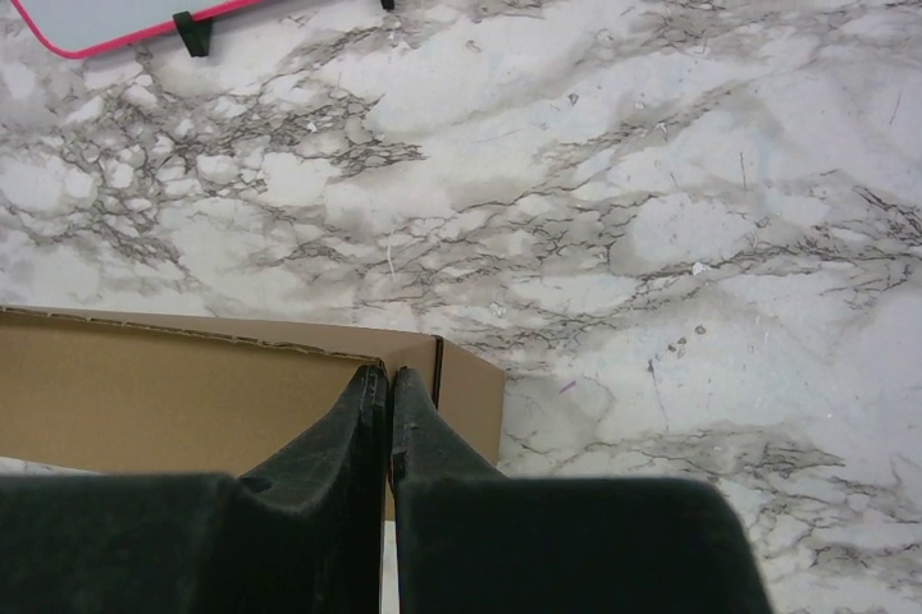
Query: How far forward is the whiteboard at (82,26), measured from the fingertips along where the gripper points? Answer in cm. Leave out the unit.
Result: 36.5
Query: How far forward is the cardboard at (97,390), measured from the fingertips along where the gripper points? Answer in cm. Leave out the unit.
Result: 3.6
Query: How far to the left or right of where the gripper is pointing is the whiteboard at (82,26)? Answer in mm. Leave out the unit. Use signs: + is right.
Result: -251
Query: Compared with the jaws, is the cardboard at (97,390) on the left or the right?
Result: left
